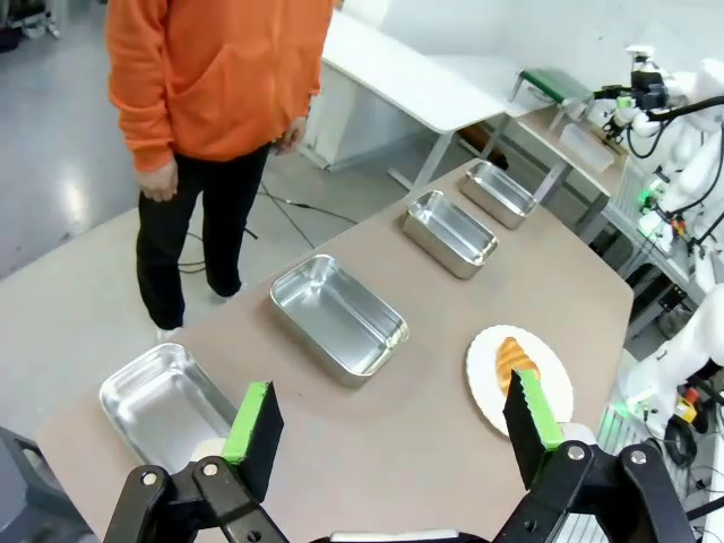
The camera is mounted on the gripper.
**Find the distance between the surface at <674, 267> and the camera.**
It's roughly 1.36m from the lens.

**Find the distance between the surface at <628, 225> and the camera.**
It's roughly 1.45m from the lens.

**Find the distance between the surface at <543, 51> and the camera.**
It's roughly 2.54m from the lens.

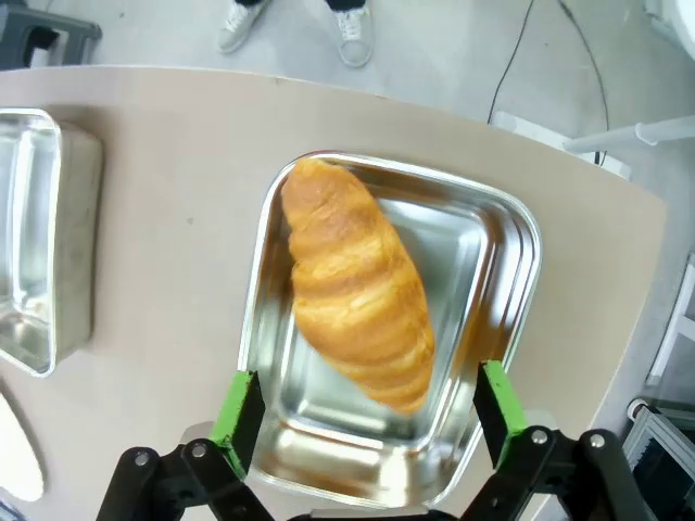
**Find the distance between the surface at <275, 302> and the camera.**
It's roughly 0.20m from the lens.

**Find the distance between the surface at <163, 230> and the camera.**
It's roughly 0.23m from the lens.

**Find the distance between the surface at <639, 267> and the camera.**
It's roughly 0.21m from the lens.

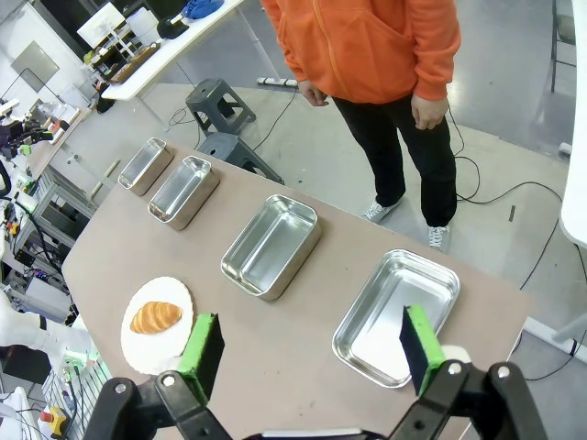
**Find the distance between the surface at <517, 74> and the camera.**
It's roughly 1.57m from the lens.

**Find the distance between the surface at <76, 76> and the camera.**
It's roughly 4.15m from the lens.

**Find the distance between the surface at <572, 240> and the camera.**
It's roughly 0.41m from the lens.

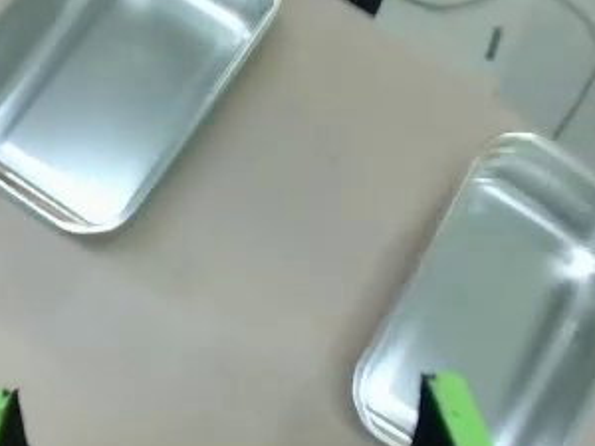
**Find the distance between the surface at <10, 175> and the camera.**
It's roughly 0.38m from the lens.

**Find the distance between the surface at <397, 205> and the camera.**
It's roughly 0.42m from the lens.

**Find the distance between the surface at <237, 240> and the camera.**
It's roughly 0.40m from the lens.

